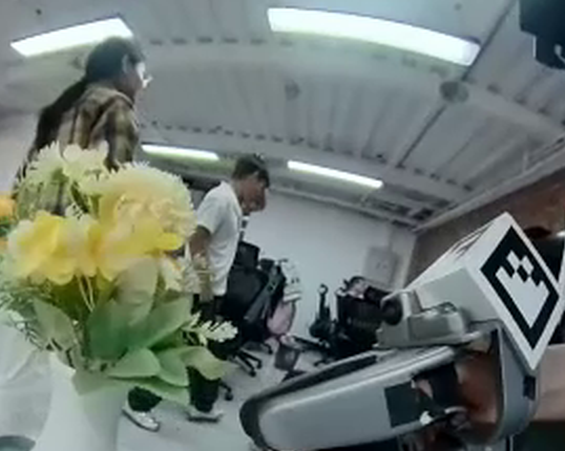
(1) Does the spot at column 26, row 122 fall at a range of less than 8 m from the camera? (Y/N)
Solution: Y
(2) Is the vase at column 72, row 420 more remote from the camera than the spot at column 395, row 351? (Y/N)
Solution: N
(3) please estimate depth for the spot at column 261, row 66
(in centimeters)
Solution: Around 283.8 cm.
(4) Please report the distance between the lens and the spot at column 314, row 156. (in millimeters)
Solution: Roughly 4522 mm from the viewpoint.
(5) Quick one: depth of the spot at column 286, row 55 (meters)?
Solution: Its depth is about 2.758 m.
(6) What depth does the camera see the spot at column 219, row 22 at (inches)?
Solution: Depth: 99.4 in.
